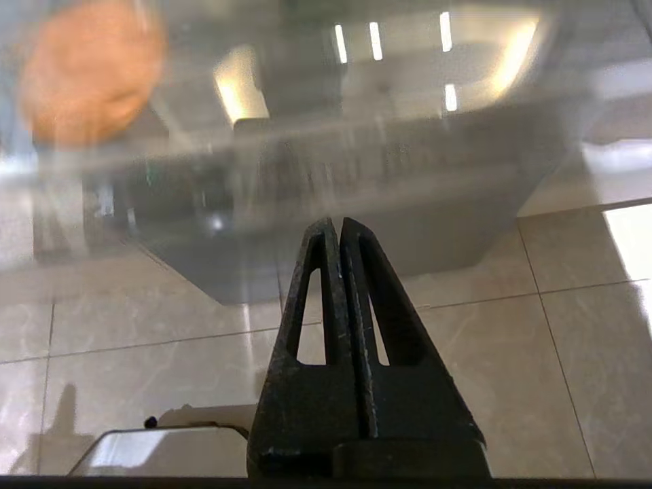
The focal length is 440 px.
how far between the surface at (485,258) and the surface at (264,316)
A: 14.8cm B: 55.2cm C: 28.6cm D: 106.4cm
B
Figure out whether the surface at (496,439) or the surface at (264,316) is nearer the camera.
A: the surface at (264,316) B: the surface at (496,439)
B
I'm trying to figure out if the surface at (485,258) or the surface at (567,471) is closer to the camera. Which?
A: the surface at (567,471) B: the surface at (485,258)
A
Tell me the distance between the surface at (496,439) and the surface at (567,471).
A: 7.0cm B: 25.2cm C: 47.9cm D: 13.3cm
D
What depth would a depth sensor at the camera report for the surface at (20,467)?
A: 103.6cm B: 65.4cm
A
